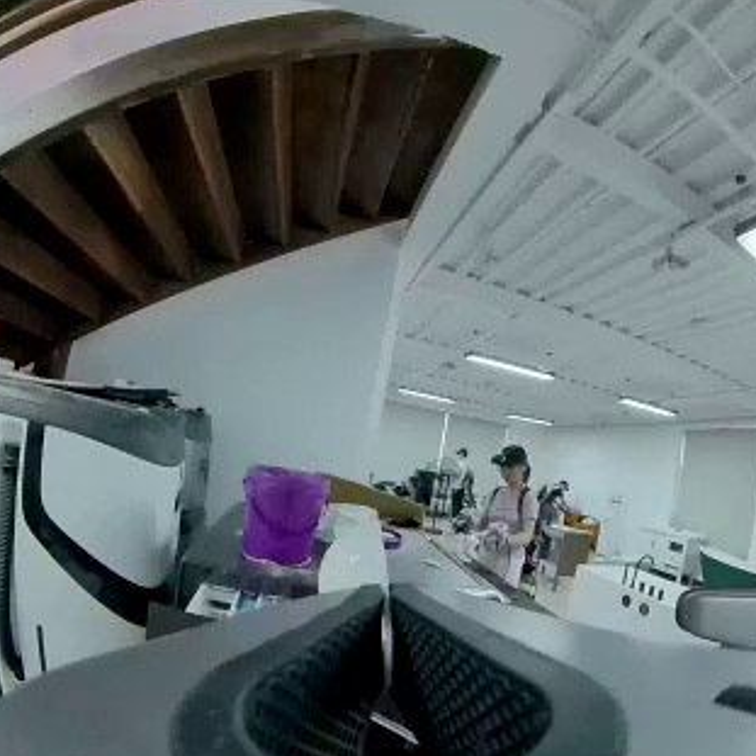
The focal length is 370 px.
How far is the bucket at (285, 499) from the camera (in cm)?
67.9
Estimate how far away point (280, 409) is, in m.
1.98
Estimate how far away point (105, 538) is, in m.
0.63
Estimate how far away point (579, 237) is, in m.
2.08
